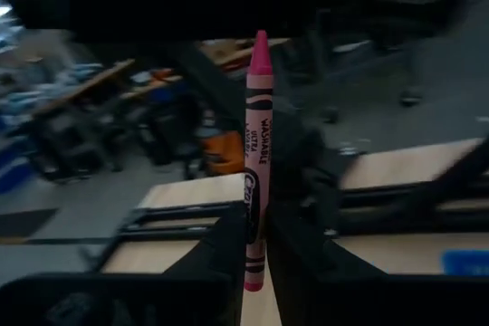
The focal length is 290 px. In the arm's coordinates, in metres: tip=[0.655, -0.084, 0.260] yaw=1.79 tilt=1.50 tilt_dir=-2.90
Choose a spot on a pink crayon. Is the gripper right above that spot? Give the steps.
Pink crayon: pixel (260, 71)
Where the gripper would land: (258, 216)
Gap right in the image ≈ 0.017 m
Gap up in the image ≈ -0.001 m
Image right, in the arm's axes = (cos(yaw), sin(yaw)) = (cos(1.79), sin(1.79)) = (-0.217, 0.976)
Image up, in the arm's axes = (-sin(yaw), cos(yaw)) = (-0.976, -0.217)
Move = gap right × image right + gap up × image up = 0.017 × (-0.217, 0.976) + (-0.001) × (-0.976, -0.217) = (-0.003, 0.017) m
Goal = tip + move = (0.655, -0.084) + (-0.003, 0.017) = (0.652, -0.067) m
Distance to move = √((-0.003)² + 0.017²) = 0.017 m
Lined up (within 0.02 m)? 0.017 < 0.02, so yes
